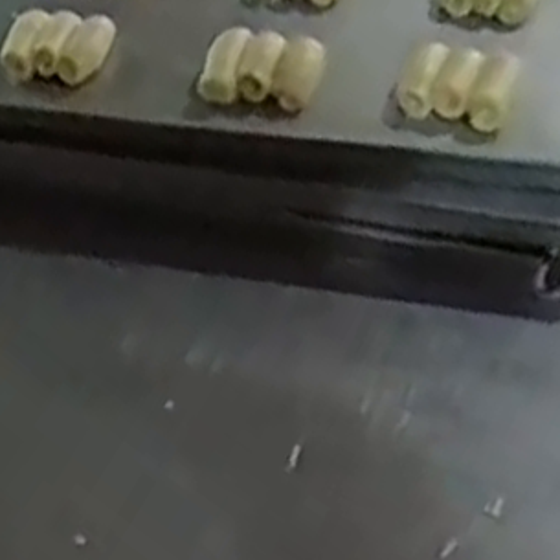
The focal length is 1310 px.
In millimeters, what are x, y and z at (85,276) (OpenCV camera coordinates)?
(-125, -2, 836)

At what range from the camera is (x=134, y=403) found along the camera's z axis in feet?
2.526

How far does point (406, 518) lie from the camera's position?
718mm

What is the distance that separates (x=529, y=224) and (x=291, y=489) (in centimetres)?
23.6

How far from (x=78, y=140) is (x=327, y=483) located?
30.3 centimetres

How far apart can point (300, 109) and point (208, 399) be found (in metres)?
0.240

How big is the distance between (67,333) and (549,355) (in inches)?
11.44

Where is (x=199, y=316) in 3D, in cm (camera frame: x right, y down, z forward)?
(-5.0, 2.2, 80.9)

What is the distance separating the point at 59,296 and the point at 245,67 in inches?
8.50

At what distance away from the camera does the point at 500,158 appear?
82.4 cm

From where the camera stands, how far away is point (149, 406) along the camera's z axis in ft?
2.524

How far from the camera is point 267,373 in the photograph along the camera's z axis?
2.544ft

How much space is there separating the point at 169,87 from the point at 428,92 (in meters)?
0.210

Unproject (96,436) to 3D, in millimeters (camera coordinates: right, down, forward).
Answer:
(-106, 90, 757)

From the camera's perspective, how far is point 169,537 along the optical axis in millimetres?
712

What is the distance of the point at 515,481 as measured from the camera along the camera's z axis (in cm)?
73.1

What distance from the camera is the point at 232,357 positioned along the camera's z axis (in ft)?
2.567

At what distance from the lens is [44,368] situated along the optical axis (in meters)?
0.792

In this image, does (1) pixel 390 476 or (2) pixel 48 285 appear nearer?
(1) pixel 390 476
